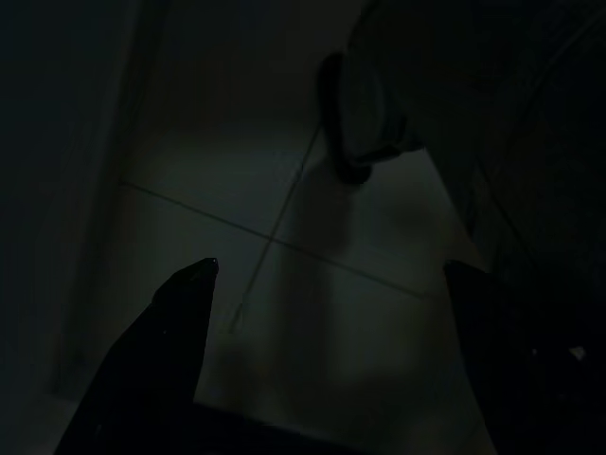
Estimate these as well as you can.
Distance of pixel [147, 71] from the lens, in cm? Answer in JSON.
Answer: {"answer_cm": 53.2}
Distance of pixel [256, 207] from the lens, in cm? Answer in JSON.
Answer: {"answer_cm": 60.9}
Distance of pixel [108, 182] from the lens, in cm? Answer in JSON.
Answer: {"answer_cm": 56.0}
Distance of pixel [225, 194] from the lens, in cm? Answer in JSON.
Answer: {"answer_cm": 60.0}
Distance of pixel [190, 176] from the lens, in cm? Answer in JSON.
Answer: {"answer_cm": 58.7}
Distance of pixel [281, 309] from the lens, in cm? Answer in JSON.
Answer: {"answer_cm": 67.6}
